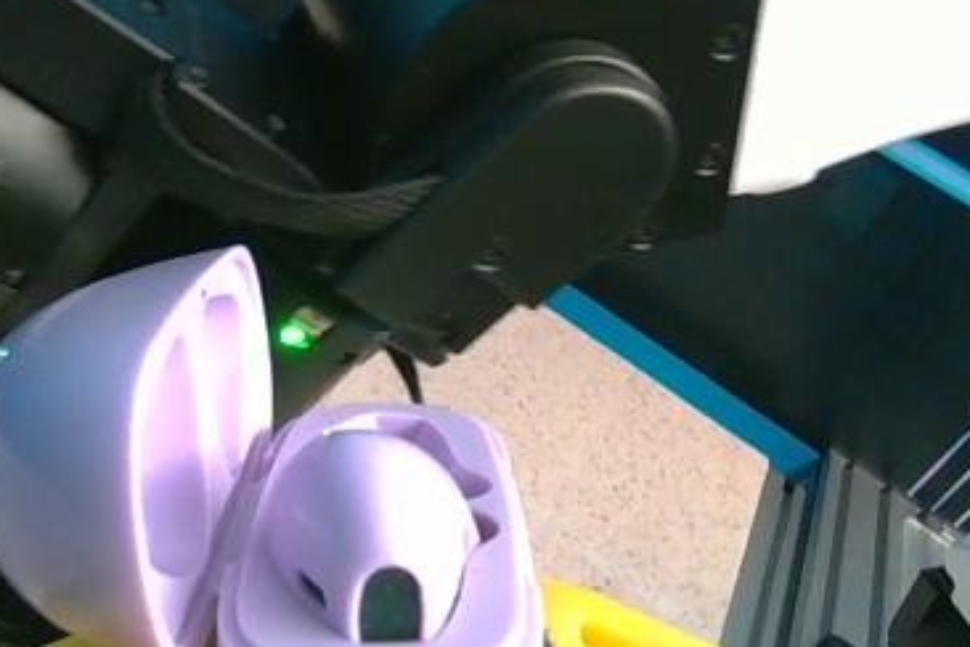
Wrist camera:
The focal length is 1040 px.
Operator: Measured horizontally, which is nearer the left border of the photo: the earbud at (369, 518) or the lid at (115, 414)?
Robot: the lid
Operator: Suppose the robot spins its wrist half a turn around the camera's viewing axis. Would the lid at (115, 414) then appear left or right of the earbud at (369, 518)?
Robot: right
